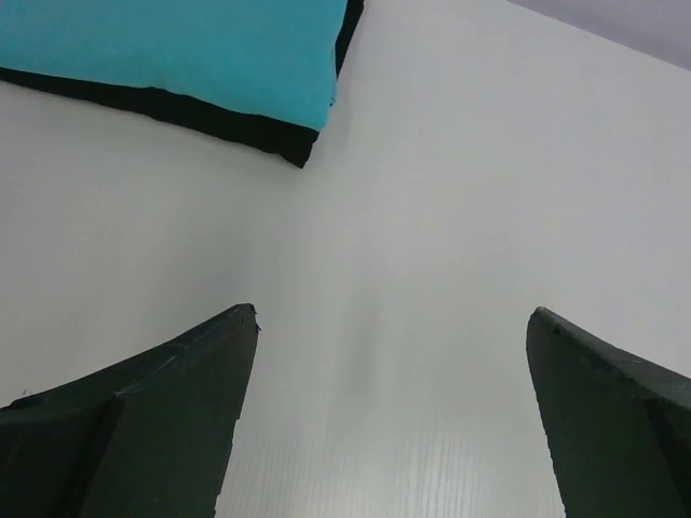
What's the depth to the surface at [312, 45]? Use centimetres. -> approx. 35.0 cm
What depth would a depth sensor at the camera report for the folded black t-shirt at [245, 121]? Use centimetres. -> approx. 35.5 cm
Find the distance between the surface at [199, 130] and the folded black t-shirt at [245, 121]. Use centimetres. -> approx. 3.8 cm
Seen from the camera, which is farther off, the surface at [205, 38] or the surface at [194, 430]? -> the surface at [205, 38]
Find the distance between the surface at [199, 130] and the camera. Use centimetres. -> approx. 36.4 cm
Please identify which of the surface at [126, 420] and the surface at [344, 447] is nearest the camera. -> the surface at [126, 420]
